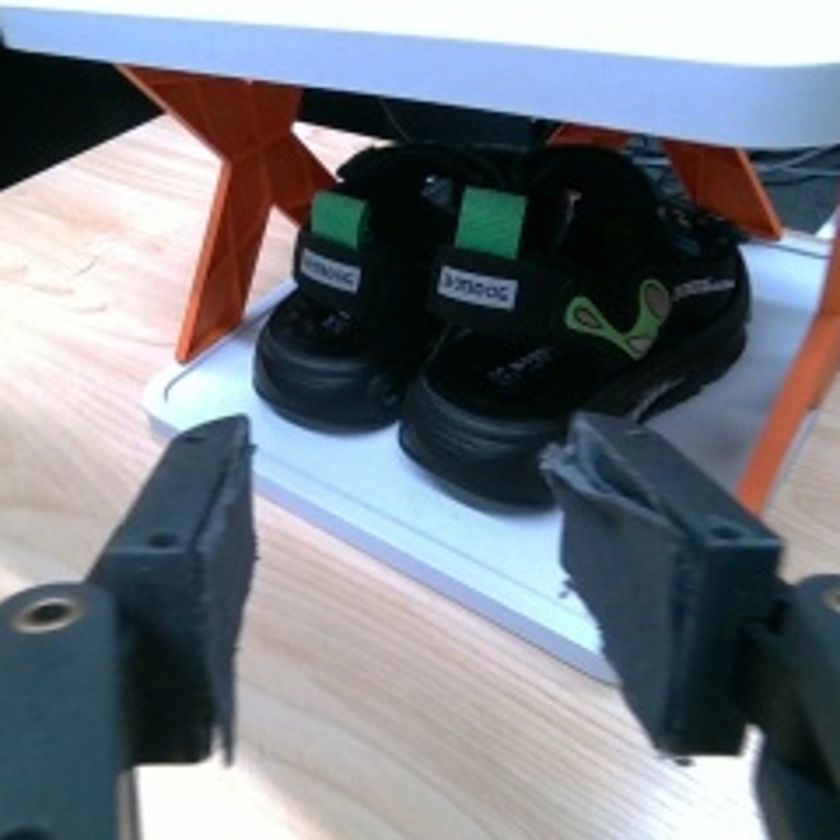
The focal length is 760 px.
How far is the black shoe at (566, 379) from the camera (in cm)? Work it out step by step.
Physical size ≈ 12.6 cm
Opposite edges: (525, 504), (637, 169)
Apparent size = sqrt((637 - 525)^2 + (504 - 169)^2) = 353 px
Depth = focal length * physical size / apparent size = 760 * 12.6 / 353 = 27.1 cm
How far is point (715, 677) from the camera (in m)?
0.074
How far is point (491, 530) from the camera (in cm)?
25.9
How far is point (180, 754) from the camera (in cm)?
7.7
